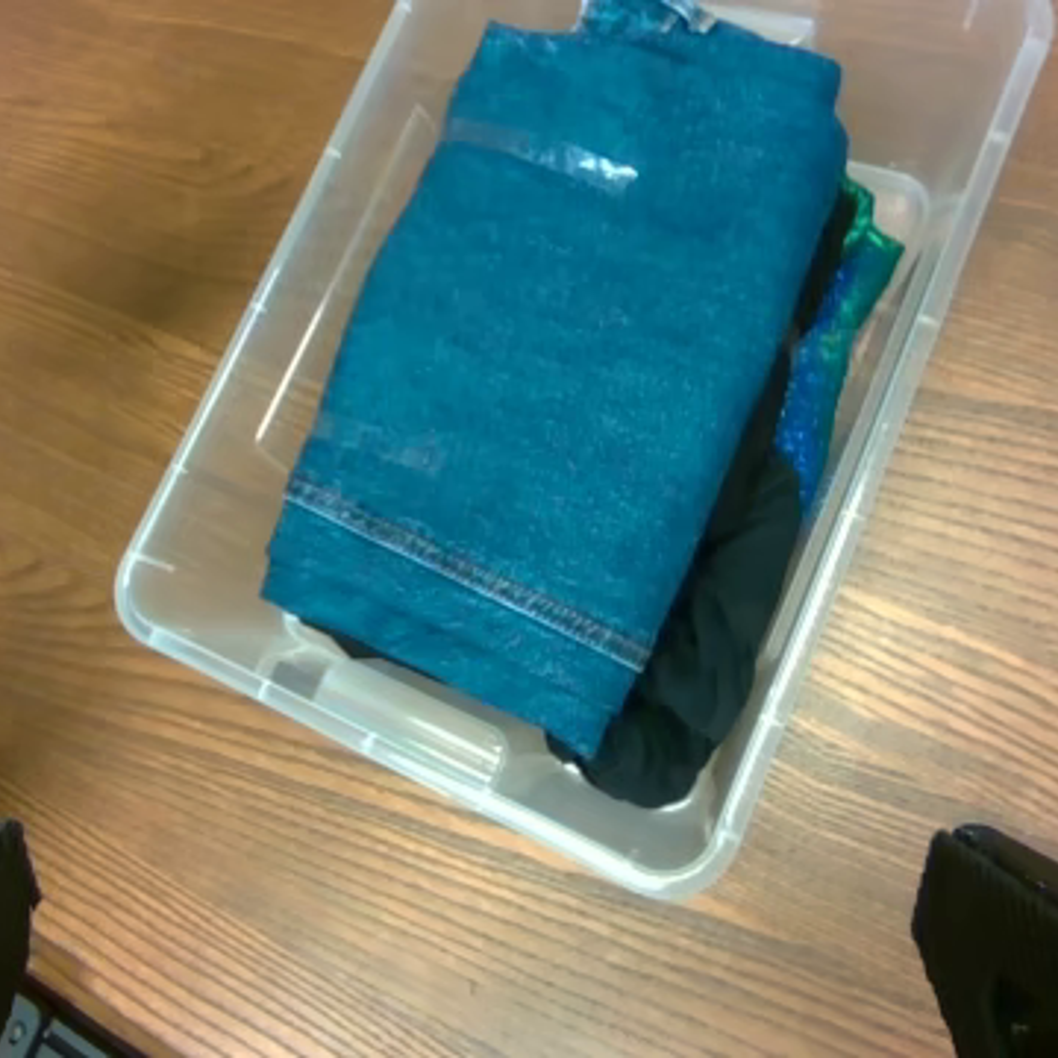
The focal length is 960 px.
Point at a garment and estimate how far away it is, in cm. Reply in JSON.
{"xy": [577, 298], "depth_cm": 39.5}
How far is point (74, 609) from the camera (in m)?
0.575
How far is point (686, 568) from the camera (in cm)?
39.0
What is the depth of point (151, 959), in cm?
51.5
